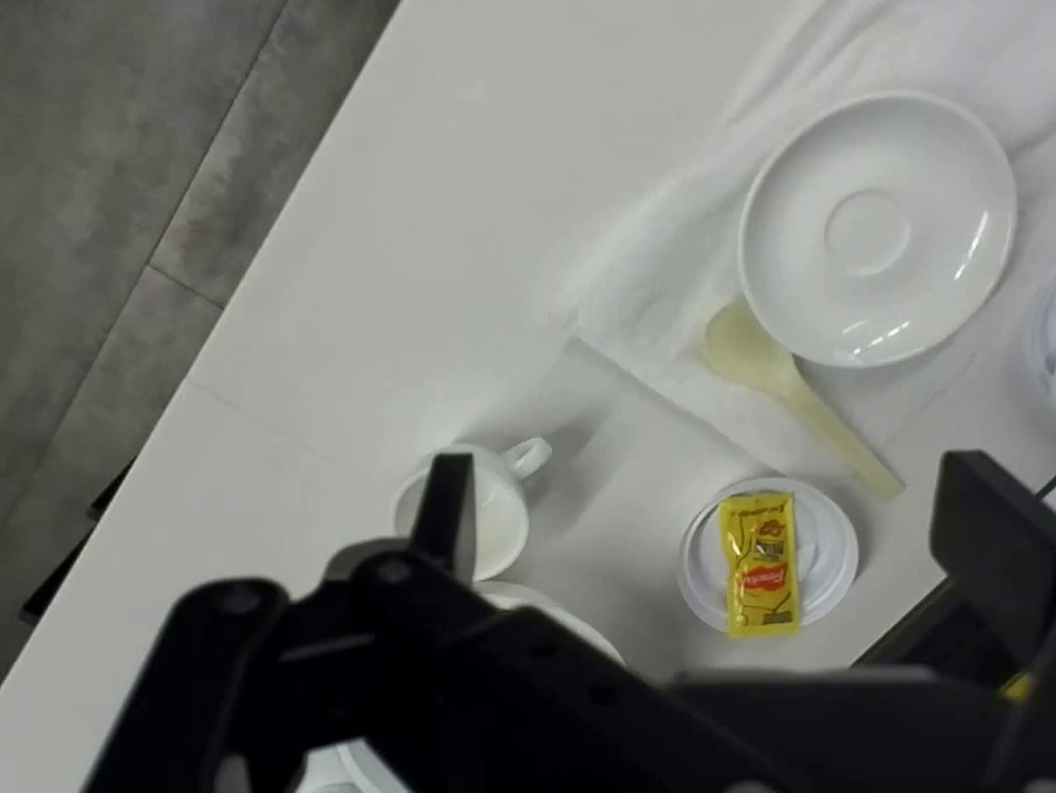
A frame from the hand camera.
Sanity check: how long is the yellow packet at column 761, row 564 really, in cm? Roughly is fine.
8 cm
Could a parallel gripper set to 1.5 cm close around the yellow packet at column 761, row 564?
no
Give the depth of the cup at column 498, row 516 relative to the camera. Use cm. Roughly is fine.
41 cm
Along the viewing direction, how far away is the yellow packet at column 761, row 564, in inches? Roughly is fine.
17 in
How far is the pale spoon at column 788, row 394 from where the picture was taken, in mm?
407 mm
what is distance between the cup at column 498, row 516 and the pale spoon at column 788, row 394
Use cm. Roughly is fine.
15 cm
